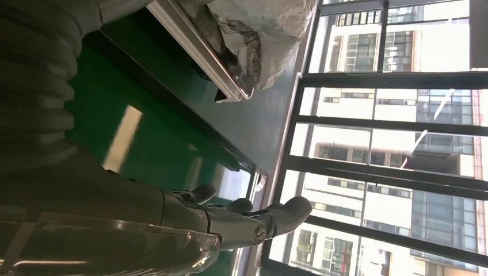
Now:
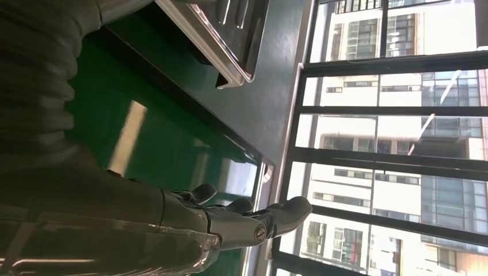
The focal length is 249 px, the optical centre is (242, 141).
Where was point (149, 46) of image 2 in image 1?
[151, 60]
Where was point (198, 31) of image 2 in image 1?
[200, 52]
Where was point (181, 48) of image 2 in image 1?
[182, 61]
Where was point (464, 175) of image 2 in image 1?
[454, 191]
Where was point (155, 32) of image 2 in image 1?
[158, 46]
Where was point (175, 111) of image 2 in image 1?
[173, 120]
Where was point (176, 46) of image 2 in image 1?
[178, 60]
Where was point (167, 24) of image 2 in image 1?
[170, 39]
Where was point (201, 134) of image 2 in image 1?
[197, 143]
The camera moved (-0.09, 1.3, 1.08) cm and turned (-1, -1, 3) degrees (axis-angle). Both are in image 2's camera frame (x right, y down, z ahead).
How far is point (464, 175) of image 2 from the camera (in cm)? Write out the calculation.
Same point in image 1: (454, 191)
Lens distortion: small
Without the rotation = (454, 191) rotated by (1, 1, -3) degrees = (463, 176)
Shift in x = 463 - 464 = -1 px, too small to triangulate
Estimated depth ≈ 243.1 cm
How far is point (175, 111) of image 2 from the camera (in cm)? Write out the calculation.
Same point in image 1: (173, 120)
Lens distortion: small
Without the rotation = (173, 120) rotated by (1, 1, -3) degrees = (176, 119)
Shift in y = 119 - 111 = 8 px, too small to triangulate
Estimated depth ≈ 38.9 cm
